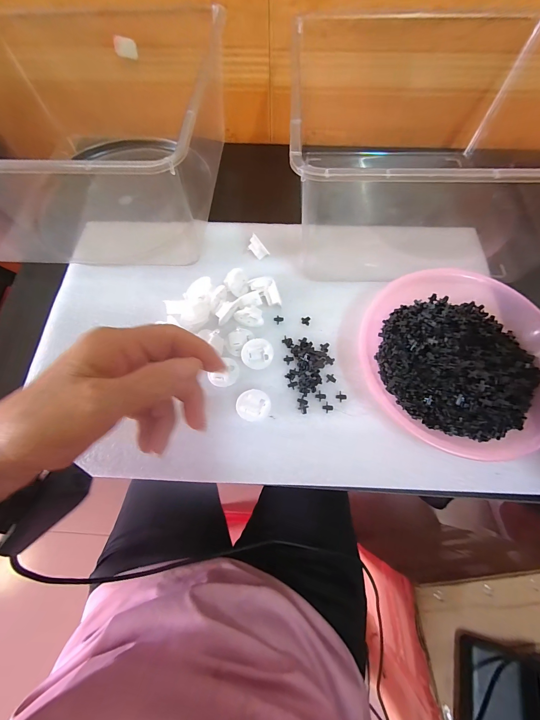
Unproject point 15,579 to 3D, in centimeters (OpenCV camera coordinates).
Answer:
(-44.2, 38.1, 52.8)

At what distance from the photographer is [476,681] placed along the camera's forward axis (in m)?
0.420

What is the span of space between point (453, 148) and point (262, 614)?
69.2 cm

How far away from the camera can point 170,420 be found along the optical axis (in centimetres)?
21.6

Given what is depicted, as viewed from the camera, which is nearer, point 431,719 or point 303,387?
point 303,387

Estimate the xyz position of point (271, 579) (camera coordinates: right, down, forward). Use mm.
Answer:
(2, 255, 353)

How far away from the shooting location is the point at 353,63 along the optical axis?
40.9 cm

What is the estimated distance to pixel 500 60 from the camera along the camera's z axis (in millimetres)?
391

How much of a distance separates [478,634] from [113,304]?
691 millimetres

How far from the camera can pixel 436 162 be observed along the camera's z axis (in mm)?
465

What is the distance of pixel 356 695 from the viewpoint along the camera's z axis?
0.308m

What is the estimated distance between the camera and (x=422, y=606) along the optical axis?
1.547 ft

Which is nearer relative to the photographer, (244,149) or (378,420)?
(378,420)

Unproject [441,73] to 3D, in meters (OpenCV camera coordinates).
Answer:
(0.237, -0.395, 0.418)

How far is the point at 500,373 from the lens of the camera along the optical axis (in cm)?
28.3

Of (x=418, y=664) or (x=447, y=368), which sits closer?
(x=447, y=368)

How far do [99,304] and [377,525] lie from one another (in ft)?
3.466

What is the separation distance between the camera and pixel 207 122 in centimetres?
43.6

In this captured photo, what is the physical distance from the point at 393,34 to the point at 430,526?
1124 mm

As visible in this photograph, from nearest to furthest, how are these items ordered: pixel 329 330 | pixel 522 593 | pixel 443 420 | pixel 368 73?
1. pixel 443 420
2. pixel 329 330
3. pixel 368 73
4. pixel 522 593

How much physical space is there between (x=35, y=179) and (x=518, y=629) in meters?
0.967

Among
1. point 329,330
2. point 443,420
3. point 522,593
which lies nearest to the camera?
point 443,420

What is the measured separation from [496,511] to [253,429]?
1043mm
